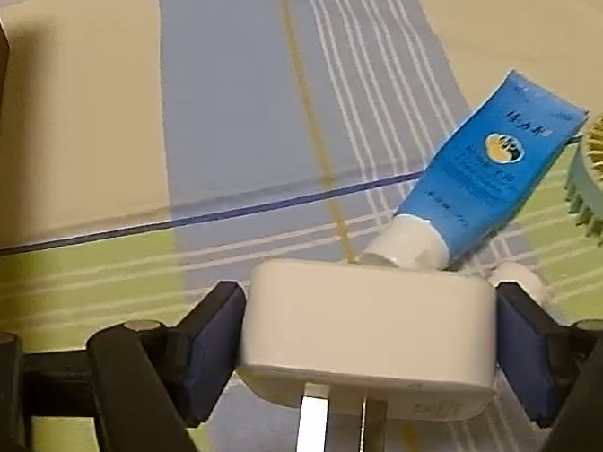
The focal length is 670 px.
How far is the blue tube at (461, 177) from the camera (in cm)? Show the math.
Actual size ≈ 4.1 cm
Opposite edges: (434, 157), (512, 215)
Apparent size = √((512 - 434)² + (215 - 157)²) = 97 px
Depth = focal length × actual size / apparent size = 670 × 4.1 / 97 = 28.3 cm
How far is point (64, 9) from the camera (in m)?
0.356
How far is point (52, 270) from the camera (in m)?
0.254
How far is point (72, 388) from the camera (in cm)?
8.9
